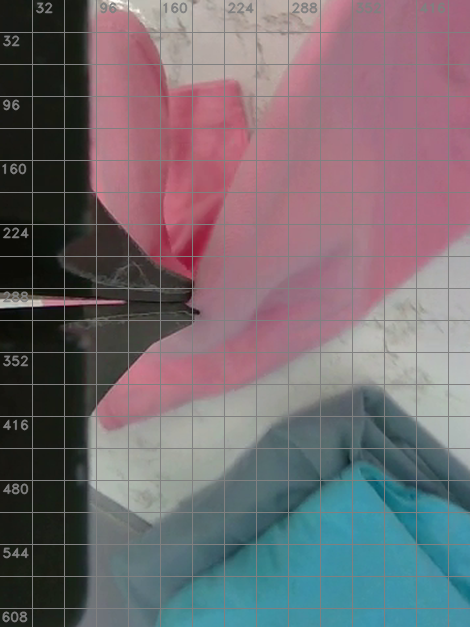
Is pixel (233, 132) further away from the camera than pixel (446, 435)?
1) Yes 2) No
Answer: 2
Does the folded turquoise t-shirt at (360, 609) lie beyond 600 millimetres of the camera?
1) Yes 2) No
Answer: 2
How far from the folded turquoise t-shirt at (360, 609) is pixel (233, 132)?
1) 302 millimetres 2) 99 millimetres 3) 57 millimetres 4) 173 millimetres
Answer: 1
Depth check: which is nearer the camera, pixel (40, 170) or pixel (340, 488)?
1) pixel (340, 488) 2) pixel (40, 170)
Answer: 2
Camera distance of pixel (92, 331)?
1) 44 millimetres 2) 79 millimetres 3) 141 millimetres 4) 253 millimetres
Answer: 2
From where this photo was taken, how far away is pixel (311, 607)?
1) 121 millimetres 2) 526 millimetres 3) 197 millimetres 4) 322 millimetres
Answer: 4
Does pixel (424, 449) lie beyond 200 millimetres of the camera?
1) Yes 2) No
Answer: 1
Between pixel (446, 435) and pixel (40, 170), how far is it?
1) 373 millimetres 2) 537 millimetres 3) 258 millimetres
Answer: 1
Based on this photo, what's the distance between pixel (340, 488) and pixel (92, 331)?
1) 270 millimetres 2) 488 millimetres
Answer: 1
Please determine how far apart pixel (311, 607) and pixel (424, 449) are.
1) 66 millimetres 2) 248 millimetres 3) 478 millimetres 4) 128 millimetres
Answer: 4
